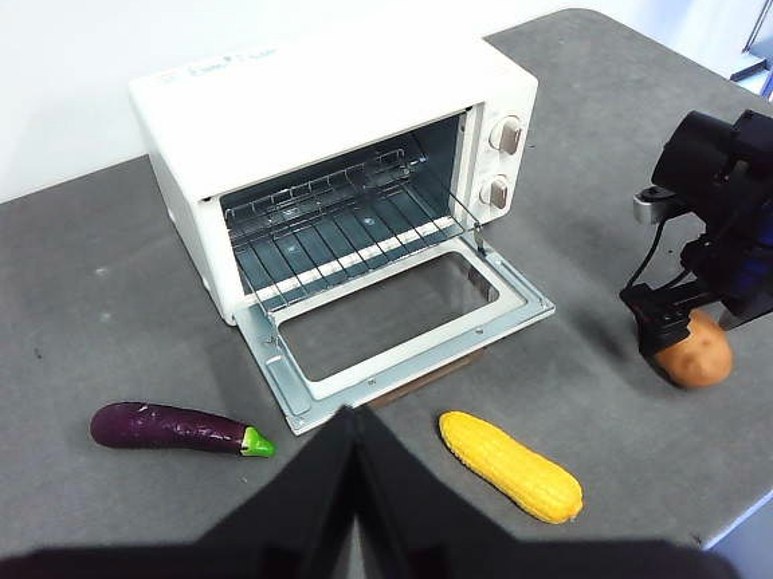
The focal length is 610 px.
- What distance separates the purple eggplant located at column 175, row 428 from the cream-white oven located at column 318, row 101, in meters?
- Best guess: 0.331 meters.
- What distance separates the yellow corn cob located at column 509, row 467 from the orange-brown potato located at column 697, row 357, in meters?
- Best guess: 0.212 meters.
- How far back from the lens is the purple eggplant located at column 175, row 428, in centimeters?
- It's 55.3 centimeters away.
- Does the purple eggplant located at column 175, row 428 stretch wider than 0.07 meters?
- nope
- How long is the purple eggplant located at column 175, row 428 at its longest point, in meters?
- Estimated 0.157 meters.
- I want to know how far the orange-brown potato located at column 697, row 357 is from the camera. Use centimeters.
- That's 56.7 centimeters.
